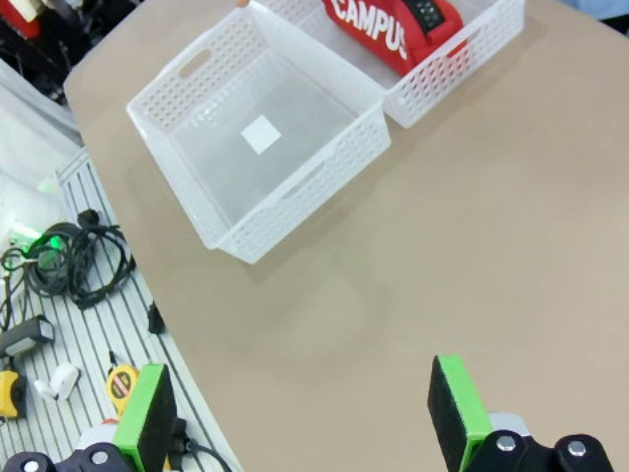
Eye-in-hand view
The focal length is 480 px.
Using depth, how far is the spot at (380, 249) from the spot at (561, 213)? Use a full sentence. The straight-line distance between the spot at (380, 249) and the spot at (561, 213) is 17.0 cm.
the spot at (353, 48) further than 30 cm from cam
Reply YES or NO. YES
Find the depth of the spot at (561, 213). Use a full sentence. The depth of the spot at (561, 213) is 39.1 cm.
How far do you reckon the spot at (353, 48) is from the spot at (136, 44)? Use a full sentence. Measured point to point, the spot at (353, 48) and the spot at (136, 44) are 45.8 cm apart.
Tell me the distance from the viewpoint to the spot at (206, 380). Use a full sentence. The estimated depth of the spot at (206, 380) from the camera is 46.2 cm.
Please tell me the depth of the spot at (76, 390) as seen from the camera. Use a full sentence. The camera is separated from the spot at (76, 390) by 70.2 cm.
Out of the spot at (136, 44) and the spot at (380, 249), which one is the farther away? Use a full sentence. Between the spot at (380, 249) and the spot at (136, 44), the one that lies farther from the camera is the spot at (136, 44).
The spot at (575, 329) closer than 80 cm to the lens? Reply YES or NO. YES
